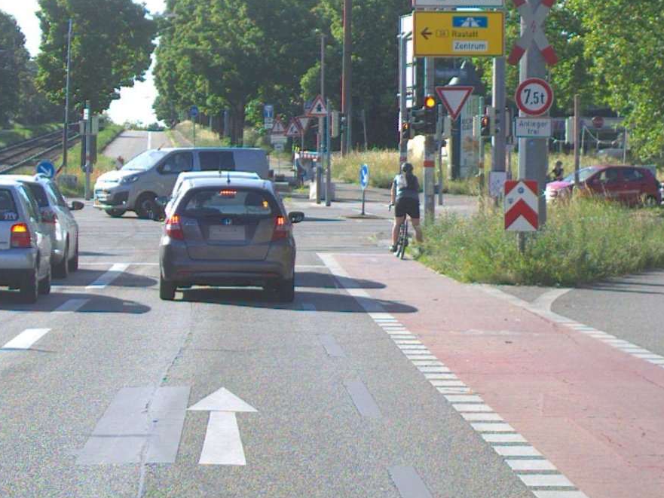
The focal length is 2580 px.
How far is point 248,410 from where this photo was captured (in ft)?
55.9

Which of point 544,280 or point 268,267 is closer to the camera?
point 268,267

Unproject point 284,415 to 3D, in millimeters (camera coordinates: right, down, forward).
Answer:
(-313, 1084, 16918)

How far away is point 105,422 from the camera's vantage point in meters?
16.3

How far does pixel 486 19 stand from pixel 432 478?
4265 cm

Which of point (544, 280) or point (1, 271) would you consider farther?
point (544, 280)

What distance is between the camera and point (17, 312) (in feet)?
91.6

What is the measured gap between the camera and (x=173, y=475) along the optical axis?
43.5 ft

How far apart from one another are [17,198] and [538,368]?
1033 cm

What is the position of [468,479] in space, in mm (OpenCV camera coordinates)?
(709, 1187, 13433)

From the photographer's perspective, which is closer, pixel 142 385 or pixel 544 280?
pixel 142 385

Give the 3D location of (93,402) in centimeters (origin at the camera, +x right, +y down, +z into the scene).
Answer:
(-162, 103, 1744)

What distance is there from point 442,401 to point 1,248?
12691 mm

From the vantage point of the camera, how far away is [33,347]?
23038 mm

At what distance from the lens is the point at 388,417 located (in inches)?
668

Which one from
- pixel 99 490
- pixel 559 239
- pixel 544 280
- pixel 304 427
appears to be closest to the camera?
pixel 99 490

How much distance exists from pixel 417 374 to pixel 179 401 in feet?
12.0

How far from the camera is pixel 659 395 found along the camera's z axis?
62.7ft

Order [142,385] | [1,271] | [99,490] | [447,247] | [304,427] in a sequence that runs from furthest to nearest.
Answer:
1. [447,247]
2. [1,271]
3. [142,385]
4. [304,427]
5. [99,490]

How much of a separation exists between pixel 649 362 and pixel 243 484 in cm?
1011

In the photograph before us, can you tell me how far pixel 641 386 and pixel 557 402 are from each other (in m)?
2.04

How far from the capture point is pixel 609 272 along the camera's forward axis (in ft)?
129

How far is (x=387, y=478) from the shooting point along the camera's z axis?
13534 mm
